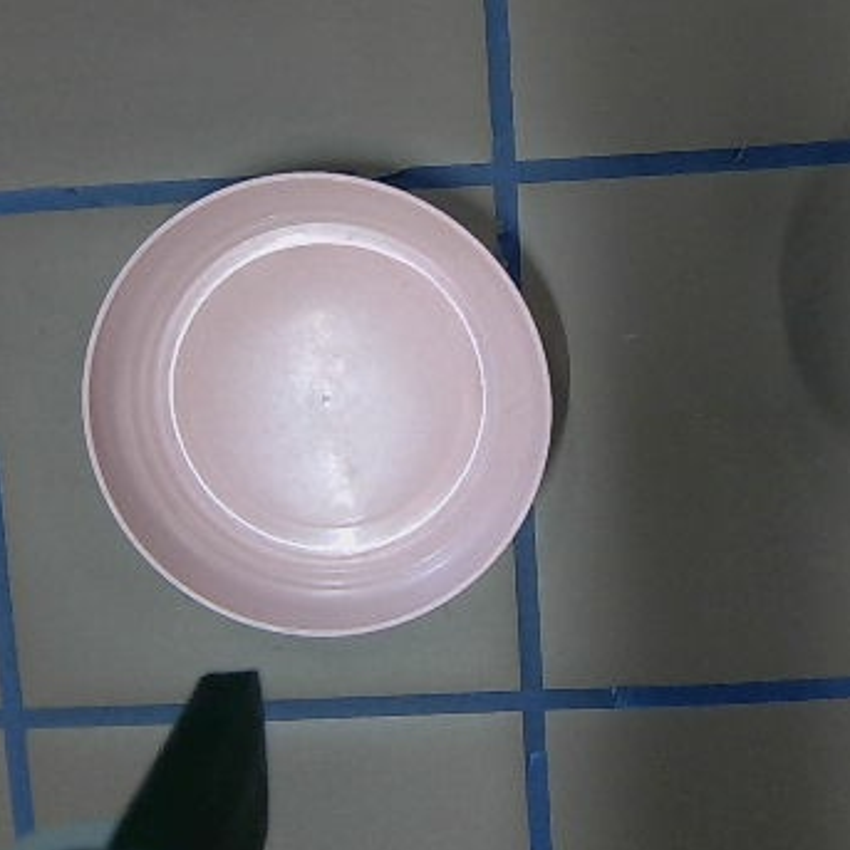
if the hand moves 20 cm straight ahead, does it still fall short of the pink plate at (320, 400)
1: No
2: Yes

2

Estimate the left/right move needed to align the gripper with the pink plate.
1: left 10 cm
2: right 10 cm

1

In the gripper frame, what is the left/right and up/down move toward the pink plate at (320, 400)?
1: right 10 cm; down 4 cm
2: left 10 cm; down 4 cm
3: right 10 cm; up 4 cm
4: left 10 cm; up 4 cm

2

